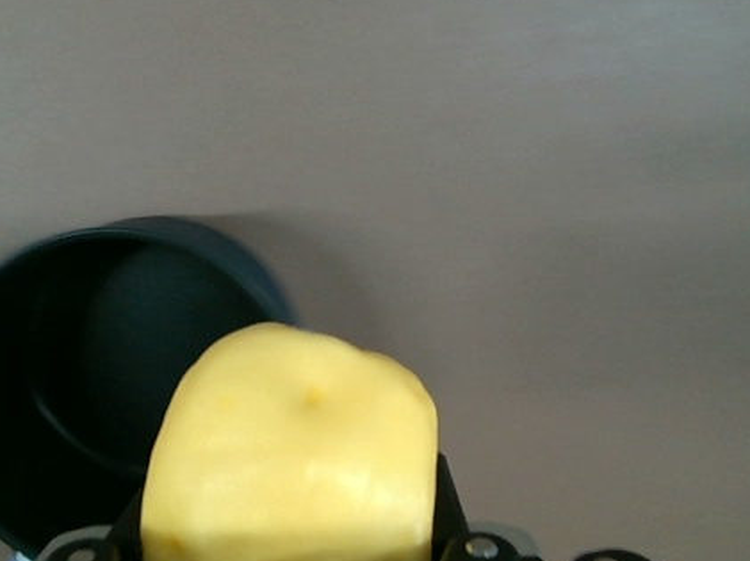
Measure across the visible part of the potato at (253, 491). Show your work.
True size ~ 5.2 cm
Endpoints: (143, 491), (433, 491)
Size in pixels = 433 - 143 = 290 px
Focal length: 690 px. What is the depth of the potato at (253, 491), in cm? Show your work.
Distance from the camera = focal length * true size / size in pixels = 690 * 5.2 / 290 = 12.4 cm
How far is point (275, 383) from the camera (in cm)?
12.5
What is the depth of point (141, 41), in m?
0.37
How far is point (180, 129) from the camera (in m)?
0.37
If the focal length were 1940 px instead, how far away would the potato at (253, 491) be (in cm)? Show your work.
Distance from the camera = focal length * true size / size in pixels = 1940 * 5.2 / 290 = 34.8 cm
